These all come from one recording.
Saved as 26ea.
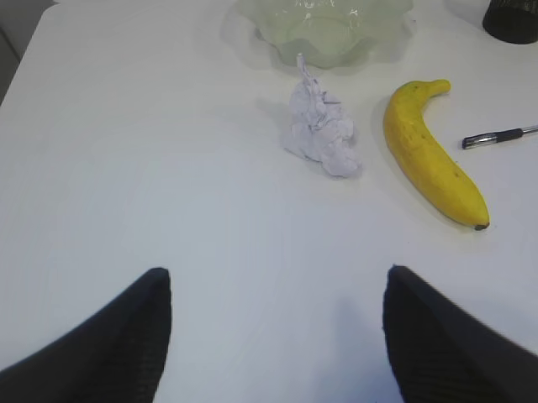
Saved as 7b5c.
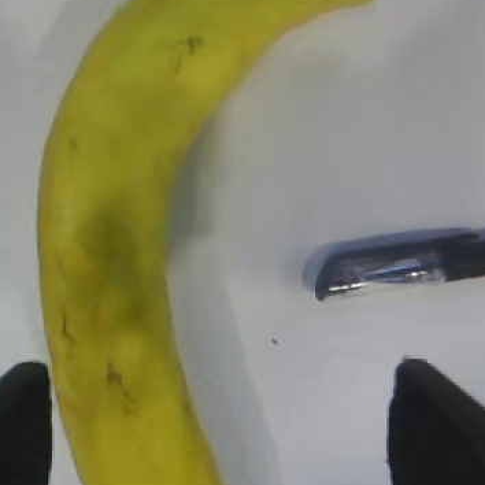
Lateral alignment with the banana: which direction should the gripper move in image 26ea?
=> right
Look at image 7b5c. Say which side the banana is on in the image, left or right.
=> left
